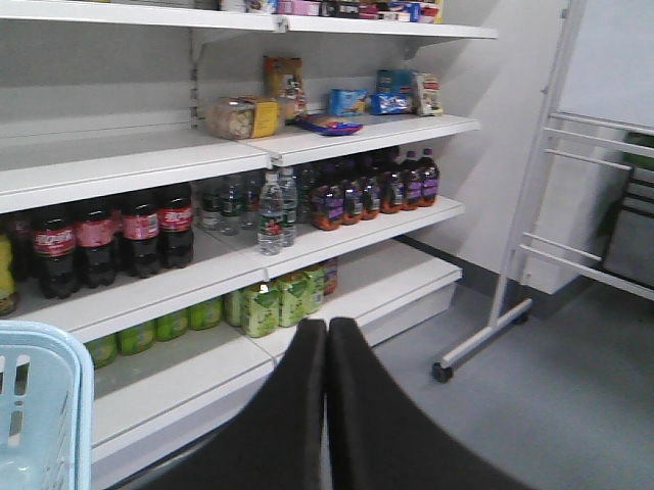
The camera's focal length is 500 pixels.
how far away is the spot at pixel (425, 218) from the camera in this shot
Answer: 1.67 meters
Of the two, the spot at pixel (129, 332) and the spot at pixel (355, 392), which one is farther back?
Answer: the spot at pixel (129, 332)
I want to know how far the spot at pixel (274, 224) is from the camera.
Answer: 1.30 meters
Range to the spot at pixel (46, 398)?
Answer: 0.40 meters
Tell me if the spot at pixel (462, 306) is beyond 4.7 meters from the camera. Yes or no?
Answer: no
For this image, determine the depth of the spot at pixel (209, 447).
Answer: 0.07 meters
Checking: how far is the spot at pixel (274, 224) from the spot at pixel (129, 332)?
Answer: 0.45 meters
